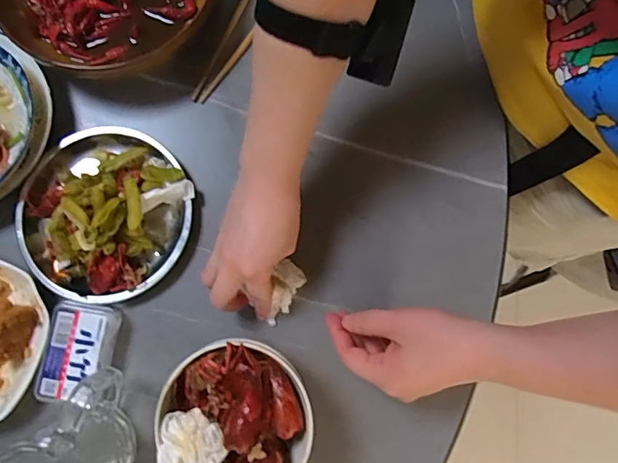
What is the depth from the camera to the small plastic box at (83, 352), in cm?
43.9
